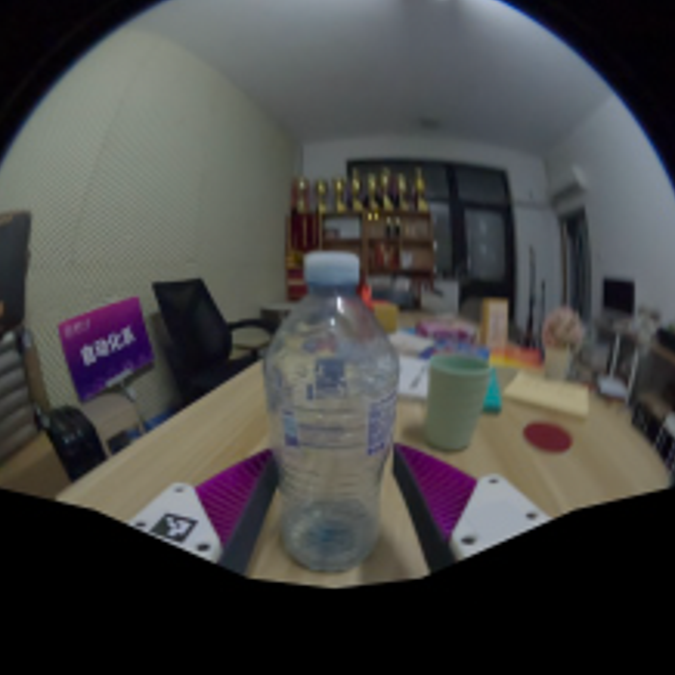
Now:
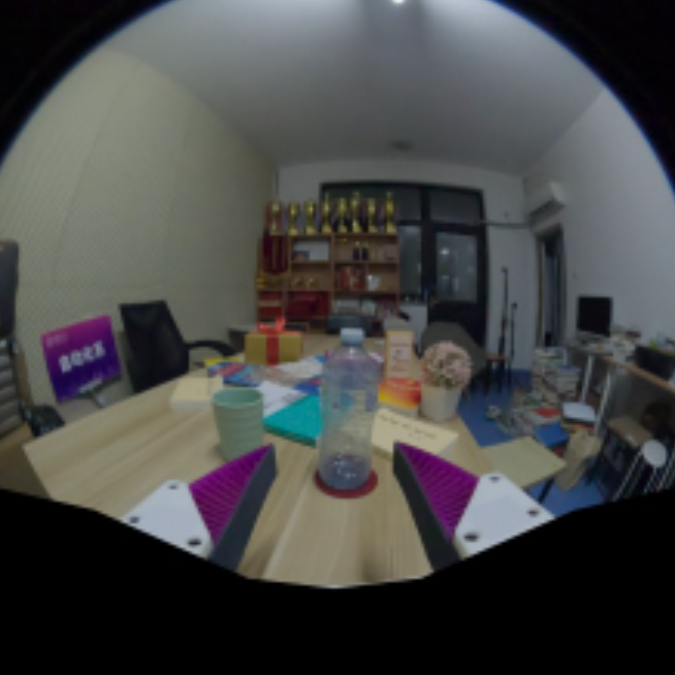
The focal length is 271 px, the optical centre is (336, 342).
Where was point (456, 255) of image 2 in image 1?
[484, 233]
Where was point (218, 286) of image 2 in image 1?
[250, 264]
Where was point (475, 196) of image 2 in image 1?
[500, 176]
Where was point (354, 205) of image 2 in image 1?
[384, 182]
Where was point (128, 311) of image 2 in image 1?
[162, 290]
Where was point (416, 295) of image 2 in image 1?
[448, 272]
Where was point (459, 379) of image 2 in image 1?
[578, 343]
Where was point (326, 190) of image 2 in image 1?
[353, 167]
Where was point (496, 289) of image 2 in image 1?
[524, 267]
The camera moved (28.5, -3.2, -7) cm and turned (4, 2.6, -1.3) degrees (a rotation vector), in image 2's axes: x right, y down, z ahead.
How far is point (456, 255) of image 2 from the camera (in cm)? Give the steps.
Same point in image 1: (484, 233)
Lens distortion: too large to triangulate
Depth by eye ≈ 340.3 cm
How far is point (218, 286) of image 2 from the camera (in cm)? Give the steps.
Same point in image 1: (250, 264)
Lens distortion: too large to triangulate
Depth by eye ≈ 265.0 cm
